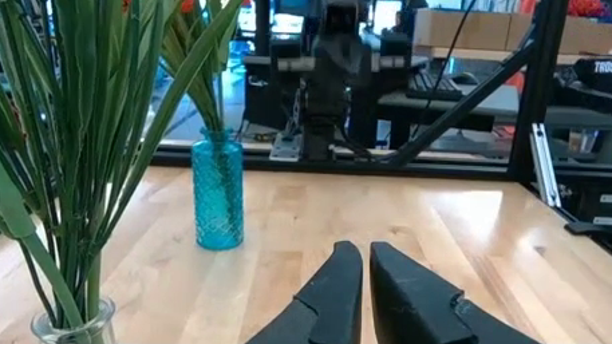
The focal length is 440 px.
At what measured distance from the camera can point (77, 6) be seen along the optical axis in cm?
16.9

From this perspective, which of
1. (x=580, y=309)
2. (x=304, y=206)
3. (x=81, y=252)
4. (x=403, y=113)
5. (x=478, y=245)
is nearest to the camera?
(x=81, y=252)

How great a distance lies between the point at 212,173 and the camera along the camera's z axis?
0.476m

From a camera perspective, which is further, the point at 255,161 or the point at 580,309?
the point at 255,161

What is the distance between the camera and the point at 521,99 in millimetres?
772

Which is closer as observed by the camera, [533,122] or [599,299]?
[599,299]

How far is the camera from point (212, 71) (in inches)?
17.84

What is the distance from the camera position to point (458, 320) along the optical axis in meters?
0.064

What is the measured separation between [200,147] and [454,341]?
442 millimetres

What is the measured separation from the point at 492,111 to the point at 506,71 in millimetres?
334

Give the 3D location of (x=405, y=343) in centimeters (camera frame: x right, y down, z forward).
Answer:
(1.8, 3.1, 7.7)

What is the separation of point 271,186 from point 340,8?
286 mm

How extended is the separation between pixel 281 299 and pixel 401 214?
266mm

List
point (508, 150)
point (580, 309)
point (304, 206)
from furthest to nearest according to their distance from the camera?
point (508, 150), point (304, 206), point (580, 309)

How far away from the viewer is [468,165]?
32.53 inches

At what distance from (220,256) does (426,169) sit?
454 mm

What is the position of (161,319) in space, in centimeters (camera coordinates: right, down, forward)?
(-12.4, 12.7, 37.1)

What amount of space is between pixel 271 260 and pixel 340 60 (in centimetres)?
26.5

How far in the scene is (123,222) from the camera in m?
0.550

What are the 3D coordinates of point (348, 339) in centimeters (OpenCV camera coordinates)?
(0.6, 2.4, 6.1)

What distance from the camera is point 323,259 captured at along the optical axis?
482 millimetres

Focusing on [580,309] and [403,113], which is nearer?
[580,309]

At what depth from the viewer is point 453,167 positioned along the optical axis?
79.6cm
